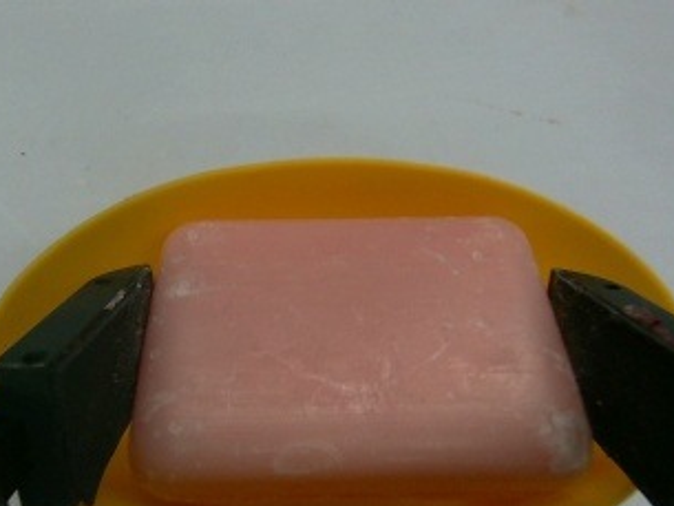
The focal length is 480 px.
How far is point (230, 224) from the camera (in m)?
0.091
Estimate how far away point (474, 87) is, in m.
0.191
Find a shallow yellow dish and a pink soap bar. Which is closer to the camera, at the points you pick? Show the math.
Shallow yellow dish: pixel (299, 188), depth ≈ 10.6 cm
Pink soap bar: pixel (356, 370), depth ≈ 7.3 cm
Comparison: 7.3 < 10.6
Closer: pink soap bar
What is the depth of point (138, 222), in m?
0.094
